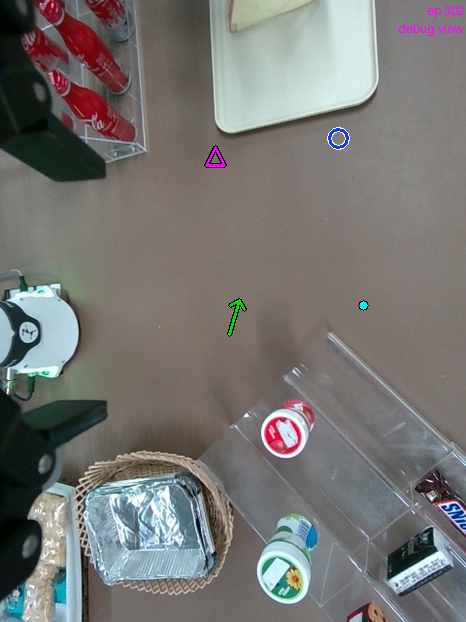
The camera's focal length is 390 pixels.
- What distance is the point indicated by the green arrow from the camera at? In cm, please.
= 63.6
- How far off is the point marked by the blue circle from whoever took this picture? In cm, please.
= 58.0
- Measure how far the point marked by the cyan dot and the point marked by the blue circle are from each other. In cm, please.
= 25.3
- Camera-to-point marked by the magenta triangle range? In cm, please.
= 64.9
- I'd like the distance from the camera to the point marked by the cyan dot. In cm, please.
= 57.3
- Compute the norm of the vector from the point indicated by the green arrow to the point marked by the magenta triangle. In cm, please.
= 24.6
